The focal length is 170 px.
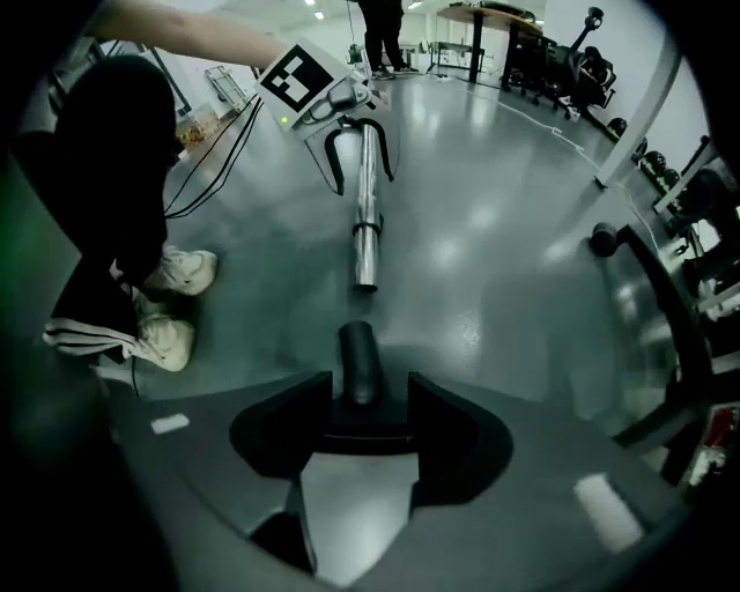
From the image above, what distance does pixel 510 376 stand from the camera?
0.169 m

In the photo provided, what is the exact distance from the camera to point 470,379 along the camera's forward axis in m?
0.176
